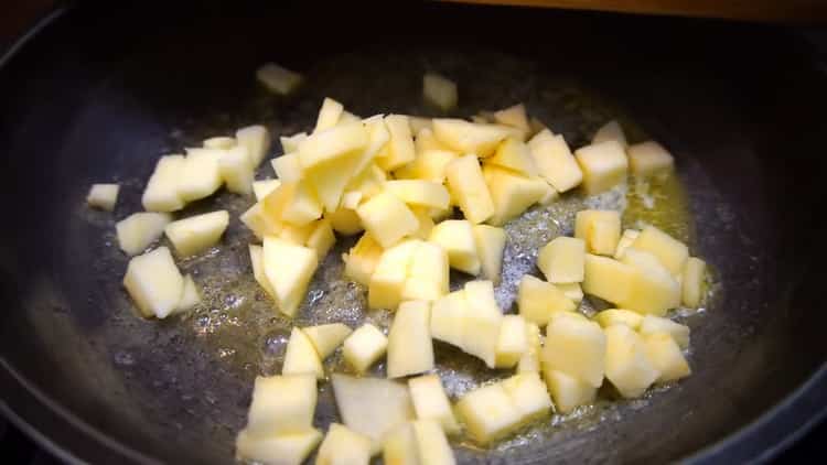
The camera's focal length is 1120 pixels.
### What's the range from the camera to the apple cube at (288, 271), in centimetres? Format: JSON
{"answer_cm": 32.9}

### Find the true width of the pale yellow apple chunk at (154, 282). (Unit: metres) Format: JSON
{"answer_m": 0.018}

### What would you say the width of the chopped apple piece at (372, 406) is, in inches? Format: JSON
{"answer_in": 0.6}

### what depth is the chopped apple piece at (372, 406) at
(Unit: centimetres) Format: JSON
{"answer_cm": 31.0}

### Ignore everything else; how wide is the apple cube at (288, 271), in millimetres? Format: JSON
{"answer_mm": 16}

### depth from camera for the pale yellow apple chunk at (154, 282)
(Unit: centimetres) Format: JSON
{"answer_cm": 33.3}

